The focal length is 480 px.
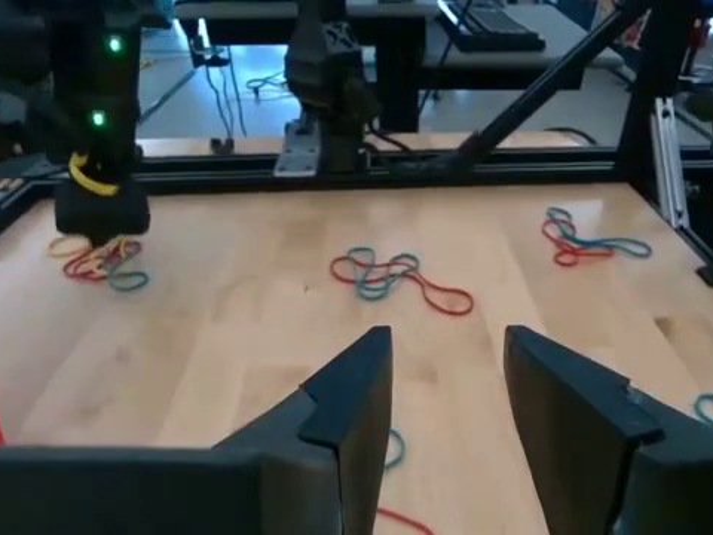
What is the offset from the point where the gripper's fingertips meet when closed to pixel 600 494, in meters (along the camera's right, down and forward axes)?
(0.012, 0.011, -0.046)

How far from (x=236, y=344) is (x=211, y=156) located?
13.46 inches

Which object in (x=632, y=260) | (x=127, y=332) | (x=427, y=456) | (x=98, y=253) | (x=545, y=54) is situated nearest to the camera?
(x=427, y=456)

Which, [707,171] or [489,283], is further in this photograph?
[707,171]

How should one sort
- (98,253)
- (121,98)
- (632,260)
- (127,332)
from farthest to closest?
(98,253), (632,260), (127,332), (121,98)

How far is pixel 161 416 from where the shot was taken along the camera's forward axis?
0.337 m

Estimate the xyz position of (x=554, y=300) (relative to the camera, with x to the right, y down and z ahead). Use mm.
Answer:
(174, 29, 405)

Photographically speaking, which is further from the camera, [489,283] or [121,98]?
[489,283]

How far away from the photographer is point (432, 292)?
42.6 centimetres

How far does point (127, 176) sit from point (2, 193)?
10.31 inches

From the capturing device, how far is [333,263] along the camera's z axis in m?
0.469

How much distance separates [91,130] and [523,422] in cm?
39.6

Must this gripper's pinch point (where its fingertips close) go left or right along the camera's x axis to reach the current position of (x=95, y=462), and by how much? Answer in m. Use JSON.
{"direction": "left", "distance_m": 0.039}

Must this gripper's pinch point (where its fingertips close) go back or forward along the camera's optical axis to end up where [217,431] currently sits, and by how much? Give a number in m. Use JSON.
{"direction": "forward", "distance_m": 0.217}

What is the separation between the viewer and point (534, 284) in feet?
1.392

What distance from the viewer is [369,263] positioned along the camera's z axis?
1.526 feet

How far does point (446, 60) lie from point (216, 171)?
1.554 feet

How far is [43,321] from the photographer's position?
42.6 cm

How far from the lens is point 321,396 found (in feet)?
0.236

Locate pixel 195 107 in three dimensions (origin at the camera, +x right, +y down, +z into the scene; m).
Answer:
(-1.100, -1.101, 3.446)

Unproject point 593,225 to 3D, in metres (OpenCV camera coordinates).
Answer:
(0.257, -0.046, 0.499)

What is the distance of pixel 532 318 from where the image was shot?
1.279 feet

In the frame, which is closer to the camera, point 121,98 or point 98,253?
point 121,98

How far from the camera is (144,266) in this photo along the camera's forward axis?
48.4 cm

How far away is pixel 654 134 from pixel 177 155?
60.3cm

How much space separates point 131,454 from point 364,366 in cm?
4.8

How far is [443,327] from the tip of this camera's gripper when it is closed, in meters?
0.287
